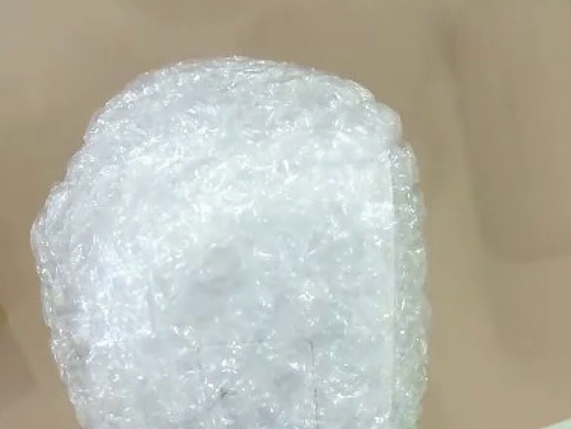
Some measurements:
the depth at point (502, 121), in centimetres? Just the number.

43.8

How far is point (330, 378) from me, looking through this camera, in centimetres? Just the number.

9.7

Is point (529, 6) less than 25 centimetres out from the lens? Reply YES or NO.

NO

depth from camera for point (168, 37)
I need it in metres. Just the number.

0.425

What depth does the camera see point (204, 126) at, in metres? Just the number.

0.093

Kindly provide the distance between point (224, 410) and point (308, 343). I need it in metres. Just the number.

0.020

